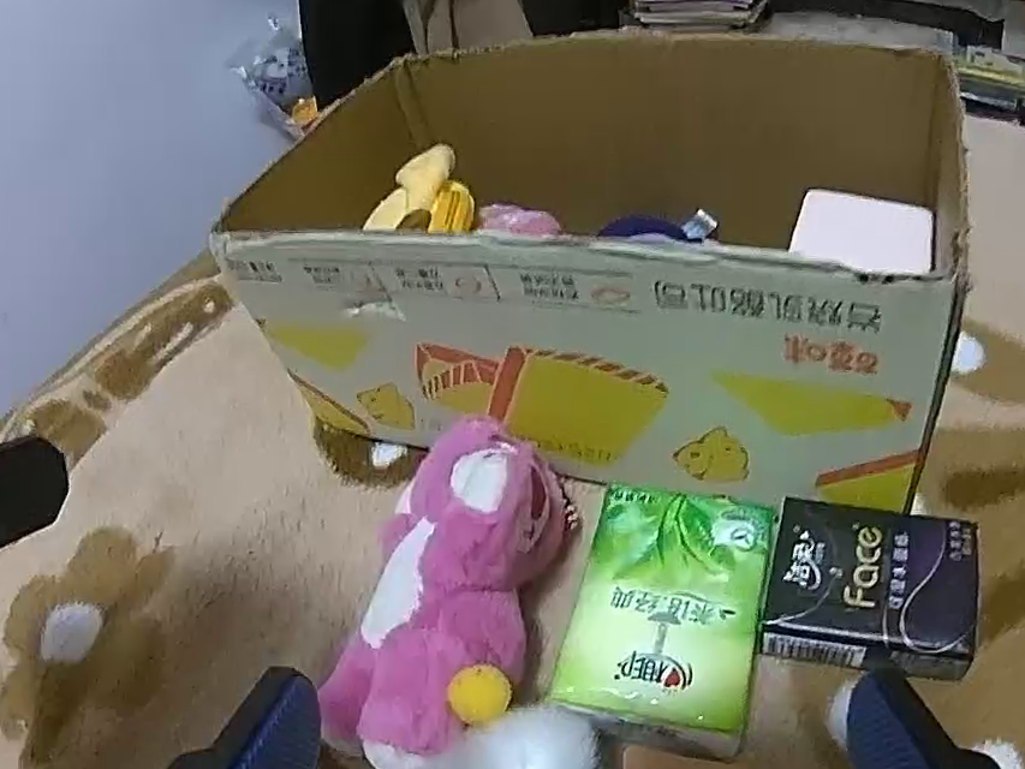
Query: Is the statement that the cardboard box at pixel (729, 364) outsizes the green packet at pixel (662, 635) in real life untrue?
A) no
B) yes
Result: A
Query: To put a marker next to the green packet at pixel (662, 635) on the side farthest from the pink plush at pixel (476, 526), should it go on the right or left of the green packet at pixel (662, 635) in the photo?
A) left
B) right
Result: B
Query: If I'm setting the cardboard box at pixel (729, 364) down, will it need less room than the green packet at pixel (662, 635)?
A) no
B) yes
Result: A
Query: If the green packet at pixel (662, 635) is tapped gently on its left side as the camera sees it, so it shifts a bit, are the pink plush at pixel (476, 526) and the green packet at pixel (662, 635) further apart or closer together afterwards?
A) further apart
B) closer together
Result: A
